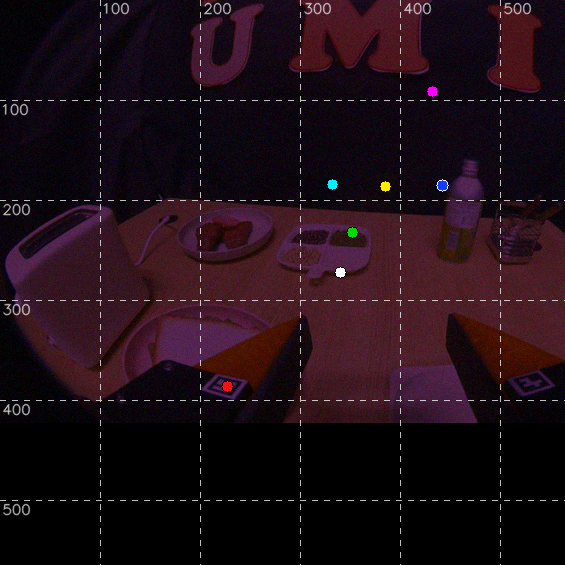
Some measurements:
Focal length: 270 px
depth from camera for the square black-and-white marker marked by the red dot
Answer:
Approx. 75 millimetres
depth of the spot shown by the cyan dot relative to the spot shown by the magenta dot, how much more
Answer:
Approx. 235 millimetres
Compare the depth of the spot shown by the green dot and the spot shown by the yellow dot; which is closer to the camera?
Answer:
The spot shown by the green dot
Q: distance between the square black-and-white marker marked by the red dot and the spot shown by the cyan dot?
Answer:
Approx. 745 millimetres
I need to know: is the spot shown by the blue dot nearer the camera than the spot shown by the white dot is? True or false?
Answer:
False
